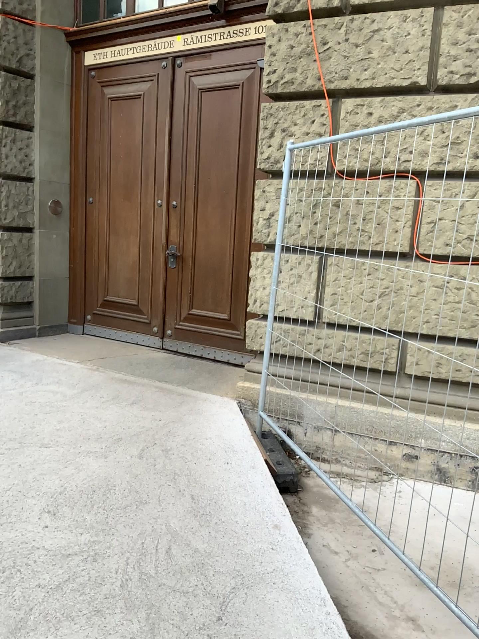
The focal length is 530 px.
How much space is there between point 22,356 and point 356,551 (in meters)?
3.43

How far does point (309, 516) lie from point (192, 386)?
155 cm

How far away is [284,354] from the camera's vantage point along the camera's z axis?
3814 mm

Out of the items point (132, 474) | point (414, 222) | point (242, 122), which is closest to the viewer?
point (132, 474)

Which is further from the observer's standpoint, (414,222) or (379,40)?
(379,40)

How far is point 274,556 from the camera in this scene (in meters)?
2.22

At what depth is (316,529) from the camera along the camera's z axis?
2.86m

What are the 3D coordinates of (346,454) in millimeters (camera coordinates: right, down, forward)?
(728, 936, 3654)

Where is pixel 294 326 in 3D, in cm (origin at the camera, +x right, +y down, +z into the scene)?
(38, 7, 375)

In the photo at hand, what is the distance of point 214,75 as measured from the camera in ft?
16.0

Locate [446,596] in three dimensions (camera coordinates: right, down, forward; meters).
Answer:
(0.91, 1.23, 2.35)

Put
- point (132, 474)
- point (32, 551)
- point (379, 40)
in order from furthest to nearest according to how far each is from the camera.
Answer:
point (379, 40), point (132, 474), point (32, 551)

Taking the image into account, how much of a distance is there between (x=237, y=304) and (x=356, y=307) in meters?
1.49

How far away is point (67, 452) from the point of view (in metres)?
3.05

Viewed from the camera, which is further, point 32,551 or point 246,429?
point 246,429

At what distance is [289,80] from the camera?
360 centimetres

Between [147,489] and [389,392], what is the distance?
174cm

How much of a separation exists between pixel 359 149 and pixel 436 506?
2.23m

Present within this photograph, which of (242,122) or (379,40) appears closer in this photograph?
(379,40)

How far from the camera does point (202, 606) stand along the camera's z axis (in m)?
1.93

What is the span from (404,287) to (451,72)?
52.0 inches

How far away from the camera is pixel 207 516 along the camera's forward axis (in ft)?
8.14

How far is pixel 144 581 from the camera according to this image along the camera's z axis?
2037mm
